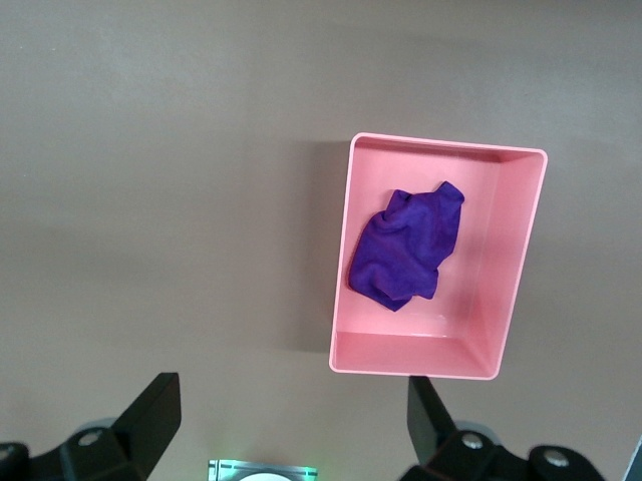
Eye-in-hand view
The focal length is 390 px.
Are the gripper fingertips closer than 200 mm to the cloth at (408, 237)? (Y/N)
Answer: N
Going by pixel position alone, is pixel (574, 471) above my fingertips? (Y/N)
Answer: N
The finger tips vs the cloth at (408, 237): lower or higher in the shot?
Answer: lower
